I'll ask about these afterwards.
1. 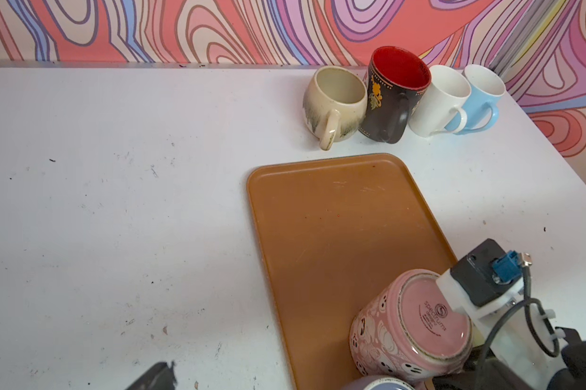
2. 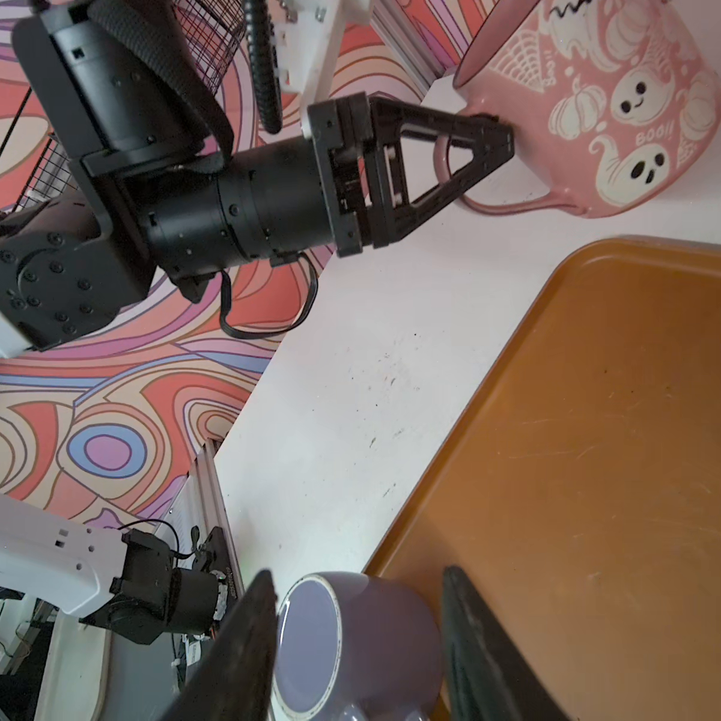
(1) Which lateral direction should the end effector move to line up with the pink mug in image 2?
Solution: right
